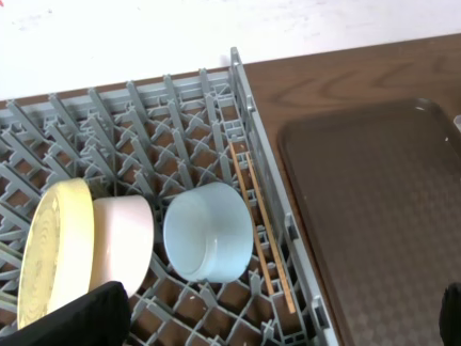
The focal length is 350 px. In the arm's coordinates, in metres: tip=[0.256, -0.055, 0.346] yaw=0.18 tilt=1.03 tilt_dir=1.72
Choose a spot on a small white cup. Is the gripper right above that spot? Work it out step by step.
Small white cup: pixel (207, 220)
Going straight down, the gripper lands: below the image
Error right in the image ≈ -0.062 m
Error up in the image ≈ 0.137 m
Image right, in the arm's axes = (cos(yaw), sin(yaw)) = (cos(0.18), sin(0.18)) = (0.984, 0.179)
Image up, in the arm's axes = (-sin(yaw), cos(yaw)) = (-0.179, 0.984)
Move = error right × image right + error up × image up = -0.062 × (0.984, 0.179) + 0.137 × (-0.179, 0.984) = (-0.086, 0.124) m
New position = tip + move = (0.256, -0.055) + (-0.086, 0.124) = (0.170, 0.069) m
Length of the move = √((-0.086)² + 0.124²) = 0.151 m
Lined up (within 0.02 m)? 0.151 ≥ 0.02, so no
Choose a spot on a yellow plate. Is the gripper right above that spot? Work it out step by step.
Yellow plate: pixel (60, 241)
Going straight down, the gripper lands: below the image
Error right in the image ≈ -0.180 m
Error up in the image ≈ 0.093 m
Image right, in the arm's axes = (cos(yaw), sin(yaw)) = (cos(0.18), sin(0.18)) = (0.984, 0.179)
Image up, in the arm's axes = (-sin(yaw), cos(yaw)) = (-0.179, 0.984)
Move = error right × image right + error up × image up = -0.180 × (0.984, 0.179) + 0.093 × (-0.179, 0.984) = (-0.194, 0.059) m
New position = tip + move = (0.256, -0.055) + (-0.194, 0.059) = (0.062, 0.004) m
Length of the move = √((-0.194)² + 0.059²) = 0.203 m
Lined up (within 0.02 m)? 0.203 ≥ 0.02, so no
